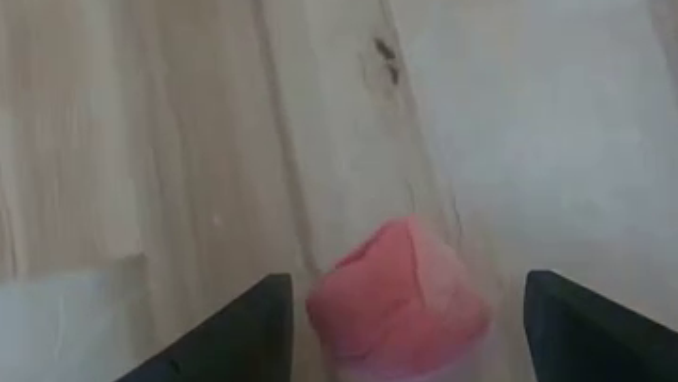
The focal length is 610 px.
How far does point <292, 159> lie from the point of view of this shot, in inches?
5.0

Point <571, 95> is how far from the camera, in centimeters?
12.1

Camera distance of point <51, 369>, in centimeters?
13.0

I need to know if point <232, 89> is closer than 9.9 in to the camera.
yep

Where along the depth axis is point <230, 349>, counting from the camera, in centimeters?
7.5

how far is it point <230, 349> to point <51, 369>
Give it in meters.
0.075

